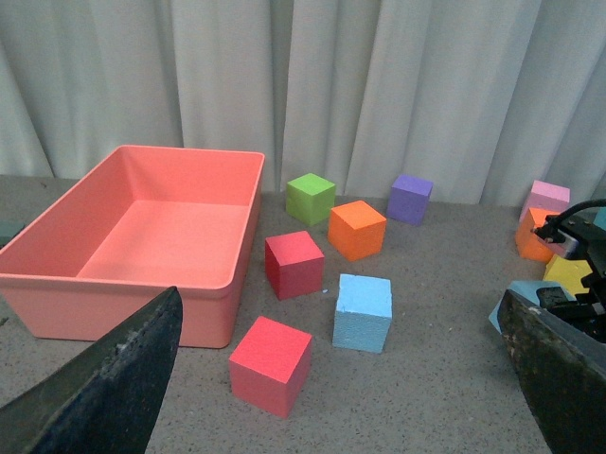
Moving straight along its axis, the tool tip reaches the level of the red cube at (x=294, y=257) after thirty-one centimetres.
The left-right offset of the red cube at (x=294, y=257) with respect to the end effector is two centimetres left.
